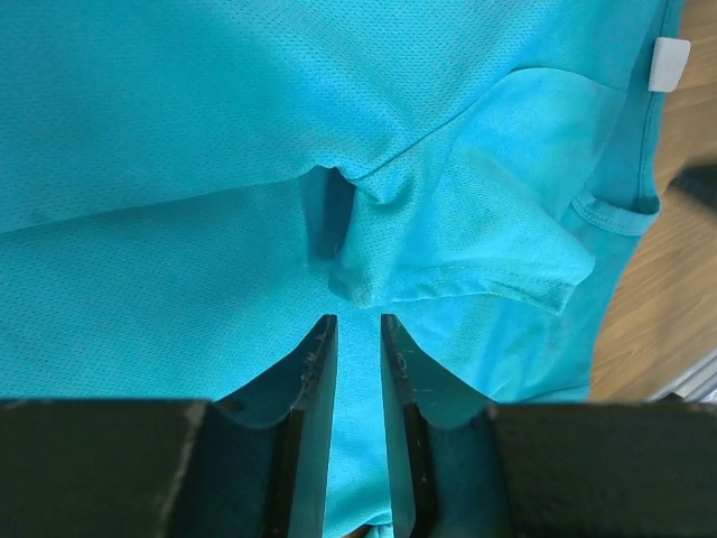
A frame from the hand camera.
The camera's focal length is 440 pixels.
Question: If the white tag @ (670, 55) were pushed to the right in the image, would it end up nearer the photo's centre?
Answer: No

Question: Which side edge of the image is the teal fabric @ (227, 170) close to, right or left?
Answer: Left

